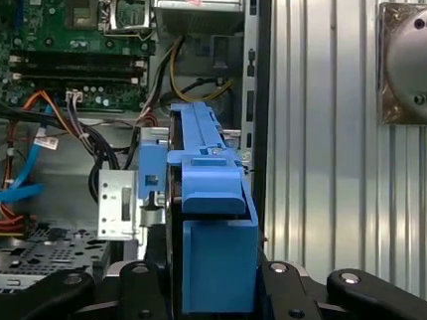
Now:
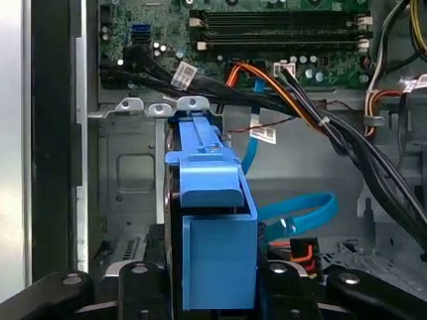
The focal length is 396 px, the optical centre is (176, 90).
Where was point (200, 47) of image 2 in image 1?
[15, 77]
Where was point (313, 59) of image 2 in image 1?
[100, 89]
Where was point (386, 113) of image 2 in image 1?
hidden
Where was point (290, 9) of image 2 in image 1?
[91, 51]
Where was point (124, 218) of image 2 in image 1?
out of view
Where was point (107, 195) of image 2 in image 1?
out of view
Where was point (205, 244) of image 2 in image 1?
moved
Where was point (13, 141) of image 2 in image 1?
out of view
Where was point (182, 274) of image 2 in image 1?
on the gripper
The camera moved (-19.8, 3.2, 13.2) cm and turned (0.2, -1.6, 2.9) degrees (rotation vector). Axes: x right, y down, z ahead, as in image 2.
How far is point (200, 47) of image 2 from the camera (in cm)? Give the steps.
Same point in image 1: (15, 77)
Lens distortion: small
With the camera's turn undone = (15, 77) rotated by (-0.2, 1.6, -2.9) degrees = (27, 86)
Shift in x = 27 - 200 = -173 px
Pixels from centre = 27 - 176 = -149 px
Depth = (focal length · move right - pixels from centre · move ahead) / shift = (396 · (-19.8) - (-149) · 13.2) / (-173) = (-7840.8 - (-1966.8)) / (-173) = -5874 / (-173) = 34.0 cm
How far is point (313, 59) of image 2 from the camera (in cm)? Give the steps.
Same point in image 1: (100, 89)
Lens distortion: small
With the camera's turn undone = (100, 89) rotated by (-0.2, 1.6, -2.9) degrees = (111, 94)
Shift in x = 111 - 313 = -202 px
Pixels from centre = 111 - 176 = -65 px
Depth = (focal length · move right - pixels from centre · move ahead) / shift = (396 · (-19.8) - (-65) · 13.2) / (-202) = (-7840.8 - (-858)) / (-202) = -6982.8 / (-202) = 34.6 cm
